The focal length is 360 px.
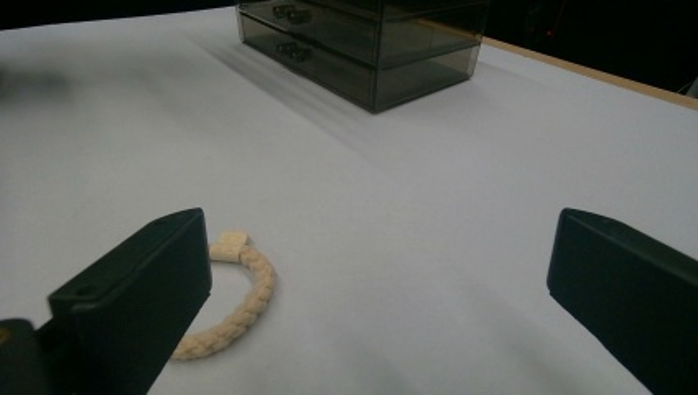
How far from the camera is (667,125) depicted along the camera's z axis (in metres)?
0.288

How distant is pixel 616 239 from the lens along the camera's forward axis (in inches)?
2.96

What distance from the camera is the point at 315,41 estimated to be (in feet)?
1.019

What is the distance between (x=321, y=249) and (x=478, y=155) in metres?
0.136

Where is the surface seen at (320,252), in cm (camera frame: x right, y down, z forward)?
(-1.4, 2.7, 17.3)

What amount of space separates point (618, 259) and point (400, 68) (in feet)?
0.771

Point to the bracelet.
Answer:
(239, 305)

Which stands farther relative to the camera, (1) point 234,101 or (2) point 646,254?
(1) point 234,101

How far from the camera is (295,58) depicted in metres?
0.344

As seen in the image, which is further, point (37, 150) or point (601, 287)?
point (37, 150)

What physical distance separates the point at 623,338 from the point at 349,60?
0.257 metres

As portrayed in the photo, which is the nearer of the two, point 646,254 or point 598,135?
point 646,254

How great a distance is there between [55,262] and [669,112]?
447mm

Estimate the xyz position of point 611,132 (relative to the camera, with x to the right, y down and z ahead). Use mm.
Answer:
(206, -51, 278)

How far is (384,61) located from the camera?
0.265m

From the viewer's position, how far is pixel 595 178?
227mm

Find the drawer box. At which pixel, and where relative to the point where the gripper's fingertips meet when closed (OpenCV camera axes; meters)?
(371,48), offset (0.008, -0.115, 0.149)

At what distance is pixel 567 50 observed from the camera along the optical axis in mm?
1727

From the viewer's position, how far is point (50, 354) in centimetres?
4.9
